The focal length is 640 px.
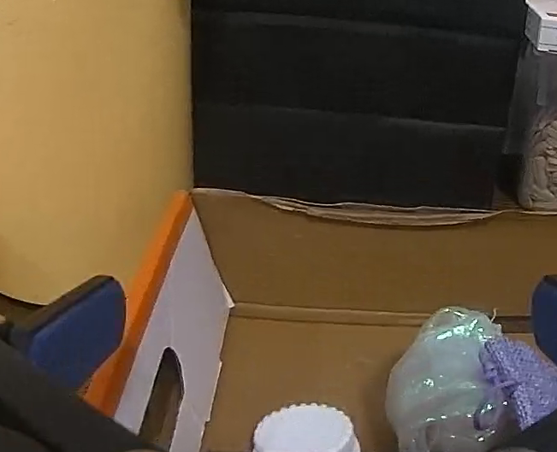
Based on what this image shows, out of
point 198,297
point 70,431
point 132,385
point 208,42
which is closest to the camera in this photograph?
point 70,431

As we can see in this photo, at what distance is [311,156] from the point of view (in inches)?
17.17

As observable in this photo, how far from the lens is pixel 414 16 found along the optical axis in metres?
0.39

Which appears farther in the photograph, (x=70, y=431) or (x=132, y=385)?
(x=132, y=385)

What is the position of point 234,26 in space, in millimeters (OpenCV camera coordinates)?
(-30, -130, 405)

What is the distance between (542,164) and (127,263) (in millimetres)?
283

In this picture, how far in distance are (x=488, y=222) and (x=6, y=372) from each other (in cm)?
25.1

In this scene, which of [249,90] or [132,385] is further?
[249,90]

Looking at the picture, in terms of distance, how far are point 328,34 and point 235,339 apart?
0.21 m

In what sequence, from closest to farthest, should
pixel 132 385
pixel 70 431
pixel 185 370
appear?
pixel 70 431 < pixel 132 385 < pixel 185 370

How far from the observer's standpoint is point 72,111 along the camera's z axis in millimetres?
282

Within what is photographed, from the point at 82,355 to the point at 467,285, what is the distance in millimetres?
231

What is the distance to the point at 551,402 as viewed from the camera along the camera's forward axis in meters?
0.20

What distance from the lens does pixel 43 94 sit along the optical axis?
0.27 meters

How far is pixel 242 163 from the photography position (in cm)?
44.5

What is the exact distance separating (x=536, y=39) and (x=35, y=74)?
0.915 ft

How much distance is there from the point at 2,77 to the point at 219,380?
0.17 metres

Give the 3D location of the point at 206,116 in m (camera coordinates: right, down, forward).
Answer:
(-0.050, -0.075, 0.435)

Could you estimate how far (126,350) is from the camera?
20.1 cm

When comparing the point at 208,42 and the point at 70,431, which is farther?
the point at 208,42

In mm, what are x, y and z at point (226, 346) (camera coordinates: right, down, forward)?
(-26, 59, 308)

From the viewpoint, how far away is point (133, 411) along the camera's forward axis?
0.20 m

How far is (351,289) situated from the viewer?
319 millimetres
